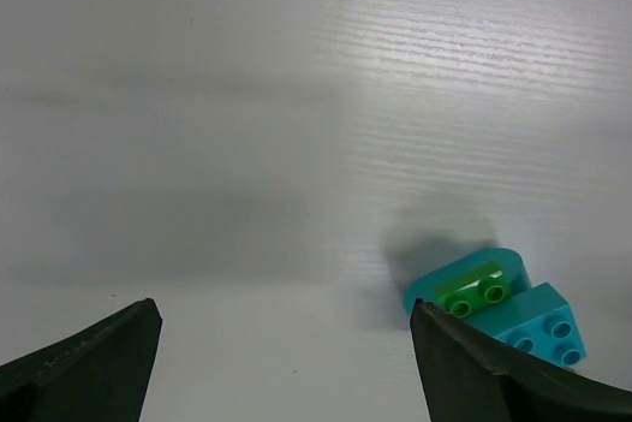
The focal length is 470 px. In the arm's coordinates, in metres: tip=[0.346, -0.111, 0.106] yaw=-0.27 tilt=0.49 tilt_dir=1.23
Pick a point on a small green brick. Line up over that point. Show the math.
Small green brick: pixel (483, 287)
Where the gripper would land: (283, 215)
Offset right in the picture ≈ 0.087 m
Offset up in the picture ≈ -0.019 m
Picture right, in the arm's axes = (cos(yaw), sin(yaw)) = (cos(-0.27), sin(-0.27)) = (0.964, -0.267)
Picture up, in the arm's axes = (-sin(yaw), cos(yaw)) = (0.267, 0.964)
Move = offset right * picture right + offset up * picture up = 0.087 * (0.964, -0.267) + (-0.019) * (0.267, 0.964) = (0.079, -0.042) m
New position = tip + move = (0.346, -0.111) + (0.079, -0.042) = (0.425, -0.153) m
Length of the move = sqrt(0.079^2 + (-0.042)^2) = 0.089 m
Lined up already (within 0.02 m)? 0.089 >= 0.02, so no
